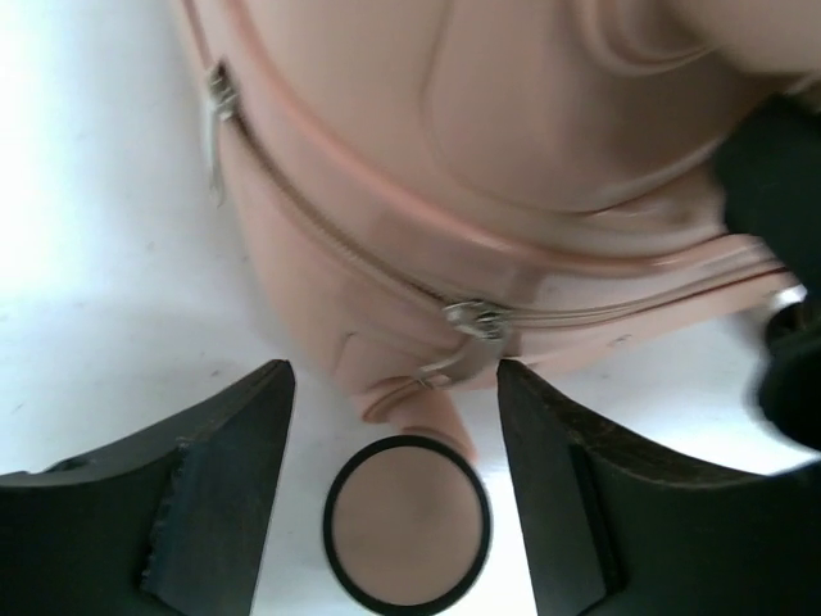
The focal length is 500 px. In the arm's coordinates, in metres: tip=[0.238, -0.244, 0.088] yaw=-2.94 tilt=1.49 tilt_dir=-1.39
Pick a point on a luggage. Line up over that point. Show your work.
Luggage: at (468, 185)
Where the gripper would land: (394, 369)
Error right in the picture ≈ -0.003 m
Error up in the picture ≈ 0.006 m
Picture right, in the arm's axes = (cos(yaw), sin(yaw)) = (cos(-2.94), sin(-2.94)) = (-0.980, -0.200)
Picture up, in the arm's axes = (-sin(yaw), cos(yaw)) = (0.200, -0.980)
Move = error right × picture right + error up × picture up = -0.003 × (-0.980, -0.200) + 0.006 × (0.200, -0.980) = (0.004, -0.005) m
Goal = tip + move = (0.238, -0.244) + (0.004, -0.005) = (0.242, -0.249) m
Length of the move = √(0.004² + (-0.005)²) = 0.006 m
Lined up already (within 0.02 m)? 0.006 < 0.02, so yes
